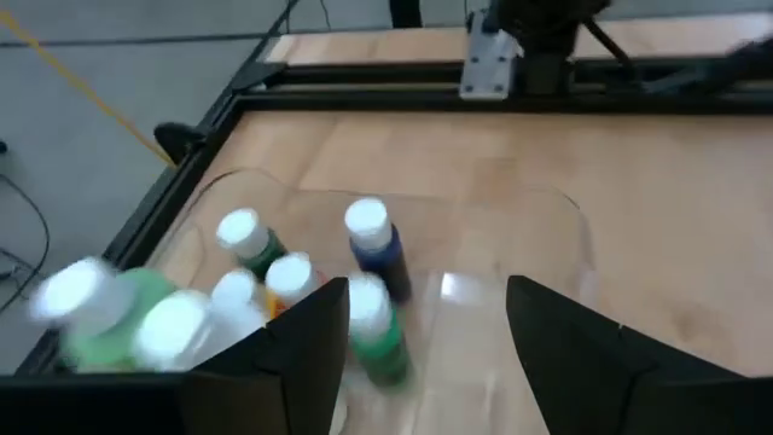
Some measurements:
fingertip-to-small white-capped green paint bottle near (x=377, y=329) lateral offset = Left 0.017 m
forward reach from the jaw tips to the small white-capped green paint bottle near (x=377, y=329) = 0.082 m
vertical gripper jog to the small white-capped green paint bottle near (x=377, y=329) in wrist frame = Down 0.071 m
